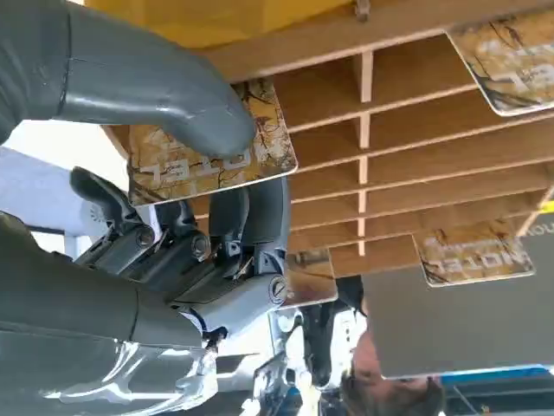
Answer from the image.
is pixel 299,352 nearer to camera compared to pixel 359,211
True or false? false
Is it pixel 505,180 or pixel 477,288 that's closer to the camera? pixel 505,180
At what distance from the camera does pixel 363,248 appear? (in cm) 28.0 centimetres
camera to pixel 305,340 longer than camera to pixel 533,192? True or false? true
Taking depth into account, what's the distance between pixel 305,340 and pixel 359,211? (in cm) 207.6 centimetres
